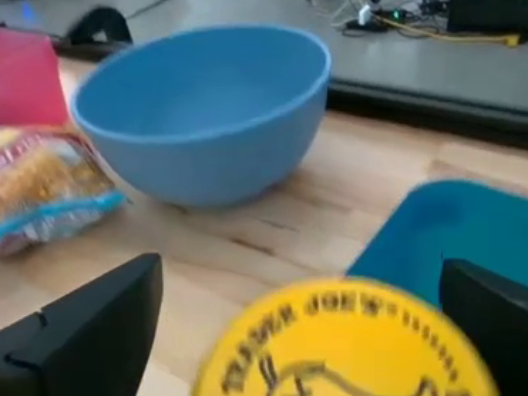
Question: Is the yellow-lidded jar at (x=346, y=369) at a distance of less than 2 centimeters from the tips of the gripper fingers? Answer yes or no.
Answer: No.

